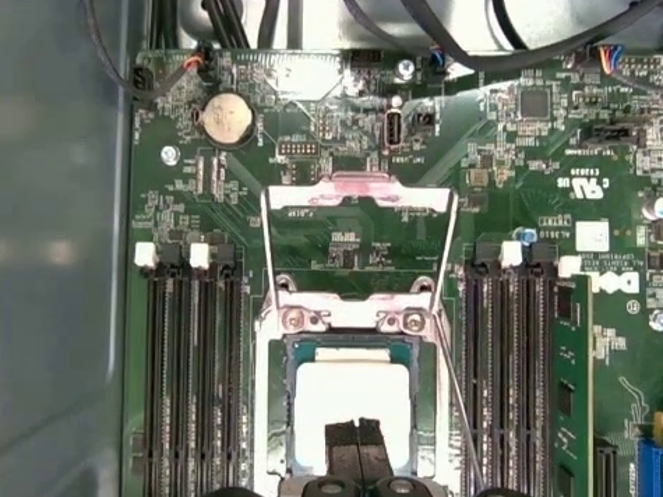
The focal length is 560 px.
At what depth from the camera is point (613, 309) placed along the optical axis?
0.22m

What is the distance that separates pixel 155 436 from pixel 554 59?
21.8 cm

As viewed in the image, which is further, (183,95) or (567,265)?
(183,95)

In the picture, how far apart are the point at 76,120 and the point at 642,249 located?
21.6 cm

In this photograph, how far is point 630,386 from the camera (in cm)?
21.9

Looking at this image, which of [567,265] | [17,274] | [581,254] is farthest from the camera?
[581,254]

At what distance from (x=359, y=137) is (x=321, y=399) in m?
0.10

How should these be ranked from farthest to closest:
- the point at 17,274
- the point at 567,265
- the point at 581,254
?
the point at 581,254
the point at 567,265
the point at 17,274

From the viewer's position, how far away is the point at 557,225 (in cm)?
22.0

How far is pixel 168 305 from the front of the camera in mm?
219

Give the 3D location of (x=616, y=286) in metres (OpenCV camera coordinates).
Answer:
(0.112, 0.015, 0.219)

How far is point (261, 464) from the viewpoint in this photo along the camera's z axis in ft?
0.72

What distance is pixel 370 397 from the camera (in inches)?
8.32

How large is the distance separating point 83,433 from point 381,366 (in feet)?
0.35

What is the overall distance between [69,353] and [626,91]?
0.23m

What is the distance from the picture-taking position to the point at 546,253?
203 mm

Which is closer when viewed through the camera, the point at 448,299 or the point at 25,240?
the point at 25,240

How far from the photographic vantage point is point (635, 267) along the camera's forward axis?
0.720ft

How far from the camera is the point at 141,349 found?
221 mm

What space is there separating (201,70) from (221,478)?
15.8 cm

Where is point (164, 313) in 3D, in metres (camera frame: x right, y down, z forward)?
(-0.066, 0.025, 0.218)

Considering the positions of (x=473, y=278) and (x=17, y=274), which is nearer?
(x=17, y=274)

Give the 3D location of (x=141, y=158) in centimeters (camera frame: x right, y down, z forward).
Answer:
(-7.7, -3.7, 22.2)
